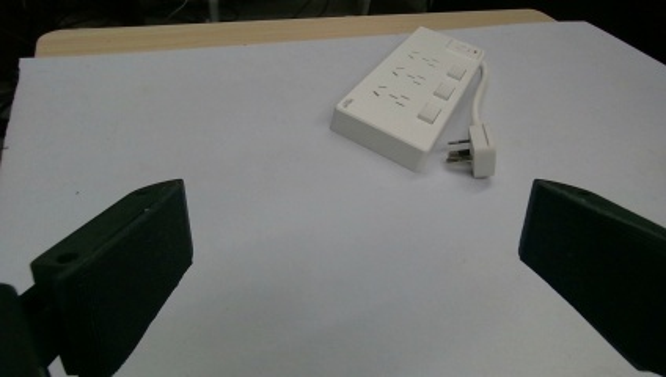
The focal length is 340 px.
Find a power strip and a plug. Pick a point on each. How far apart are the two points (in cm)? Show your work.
Power strip: at (391, 115), depth ~ 28.9 cm
Plug: at (473, 151), depth ~ 27.0 cm
Difference across the image ~ 7.0 cm
Depth difference = 28.9 - 27.0 = 1.9 cm
Straight-line distance = sqrt(difference across the image**2 + depth difference**2) = sqrt(7.0**2 + 1.9**2) = 7.3 cm
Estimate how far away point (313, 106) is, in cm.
32.3
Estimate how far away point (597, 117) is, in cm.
37.7
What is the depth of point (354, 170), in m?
0.274
